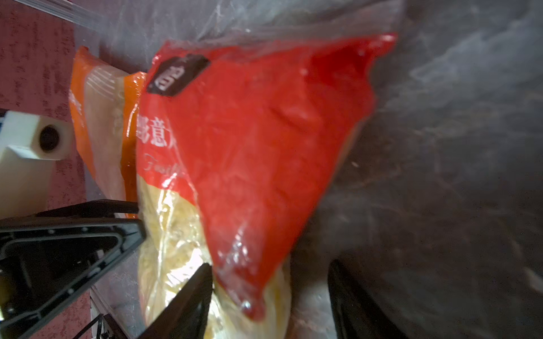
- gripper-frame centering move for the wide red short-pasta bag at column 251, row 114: 5 mm left, 72 mm up
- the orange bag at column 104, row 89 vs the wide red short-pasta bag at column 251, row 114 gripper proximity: wide red short-pasta bag
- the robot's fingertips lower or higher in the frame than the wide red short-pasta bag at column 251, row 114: lower
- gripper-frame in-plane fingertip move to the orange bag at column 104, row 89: 178 mm left, 62 mm up
